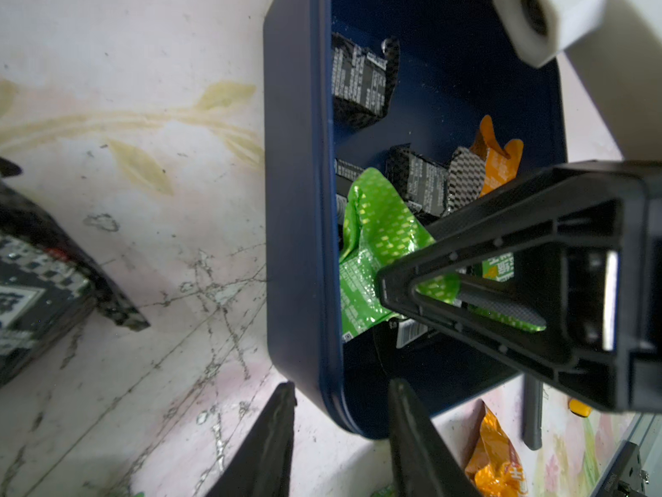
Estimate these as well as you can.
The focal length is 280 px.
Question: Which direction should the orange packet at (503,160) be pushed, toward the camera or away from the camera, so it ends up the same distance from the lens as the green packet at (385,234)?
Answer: toward the camera

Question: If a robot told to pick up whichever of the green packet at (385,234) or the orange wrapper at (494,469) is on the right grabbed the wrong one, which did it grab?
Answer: the green packet

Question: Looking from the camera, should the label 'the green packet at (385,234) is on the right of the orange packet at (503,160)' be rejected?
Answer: yes

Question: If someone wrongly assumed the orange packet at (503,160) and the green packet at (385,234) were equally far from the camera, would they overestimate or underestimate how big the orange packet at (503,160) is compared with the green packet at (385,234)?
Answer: underestimate

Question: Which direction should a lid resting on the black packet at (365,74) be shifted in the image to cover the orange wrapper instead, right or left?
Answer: right

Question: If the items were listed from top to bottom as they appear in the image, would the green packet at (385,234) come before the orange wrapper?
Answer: yes

